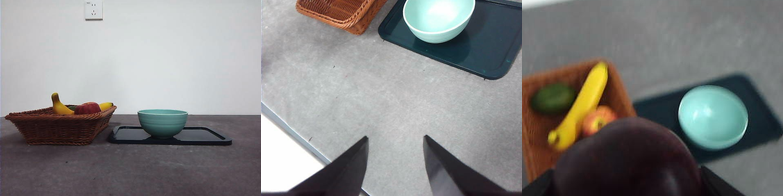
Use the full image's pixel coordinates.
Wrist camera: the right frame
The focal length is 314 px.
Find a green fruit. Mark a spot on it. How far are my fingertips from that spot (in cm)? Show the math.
Where the fingertips would meet: at (631, 177), depth ≈ 12.3 cm
Green fruit: at (552, 98), depth ≈ 57.4 cm
Ahead = object depth − fingertip depth = 57.4 − 12.3 = 45.1 cm
Right of the fingertips ≈ -13.9 cm
Down from the fingertips ≈ -3.5 cm
Distance = √(ahead² + right² + down²) = √(45.1² + (-13.9)² + (-3.5)²) = 47.3 cm
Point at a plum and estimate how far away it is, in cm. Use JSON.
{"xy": [626, 192], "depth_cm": 9.1}
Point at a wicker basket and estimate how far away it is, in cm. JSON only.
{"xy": [533, 135], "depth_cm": 55.3}
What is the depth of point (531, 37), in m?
0.740
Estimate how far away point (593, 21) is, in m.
0.774
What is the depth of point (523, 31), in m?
0.748
